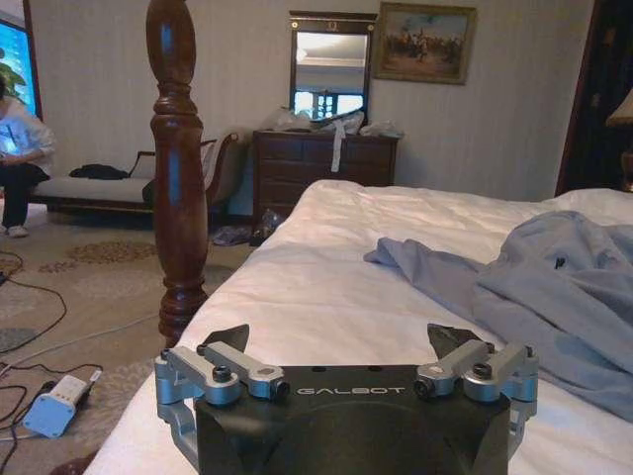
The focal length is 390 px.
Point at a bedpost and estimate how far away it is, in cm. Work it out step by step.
Location: (176, 126)
Edge pixels: (156, 173), (201, 171)
Span in pixels = √((201 - 156)² + (173 - 171)²) = 45 px
True span ≈ 7.8 cm
Depth = focal length · true span / span in pixels = 390 · 7.8 / 45 = 67.6 cm
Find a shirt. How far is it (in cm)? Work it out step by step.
Location: (25, 136)
Edge pixels: (18, 155), (36, 117)
Span in pixels = √((36 - 18)² + (155 - 117)²) = 42 px
True span ≈ 33.0 cm
Depth = focal length · true span / span in pixels = 390 · 33.0 / 42 = 306.4 cm
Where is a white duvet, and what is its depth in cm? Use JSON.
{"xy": [317, 306], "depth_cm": 40.8}
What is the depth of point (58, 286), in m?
2.043
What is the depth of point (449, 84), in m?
3.438
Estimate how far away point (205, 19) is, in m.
3.408
